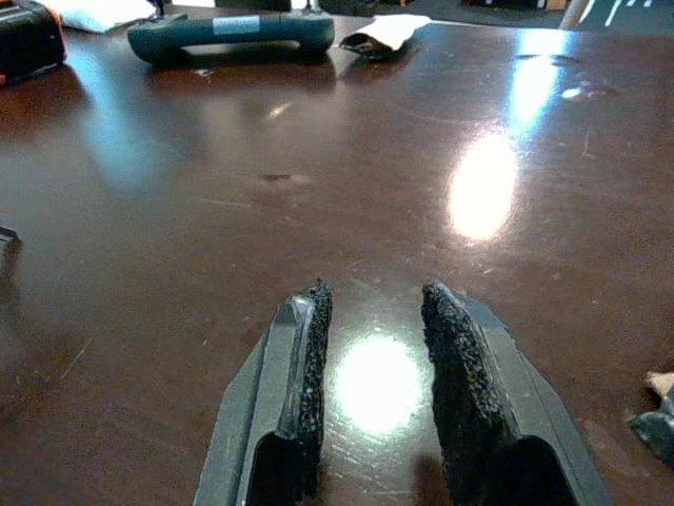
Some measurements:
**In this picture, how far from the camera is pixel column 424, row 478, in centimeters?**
12.0 centimeters.

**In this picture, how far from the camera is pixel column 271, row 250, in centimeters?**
20.9 centimeters.

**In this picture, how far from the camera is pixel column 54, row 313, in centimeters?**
18.1 centimeters.

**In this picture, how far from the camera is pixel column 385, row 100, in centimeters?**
36.7 centimeters.

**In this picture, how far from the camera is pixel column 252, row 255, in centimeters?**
20.6 centimeters.

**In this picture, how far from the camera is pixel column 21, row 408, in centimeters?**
14.5 centimeters.

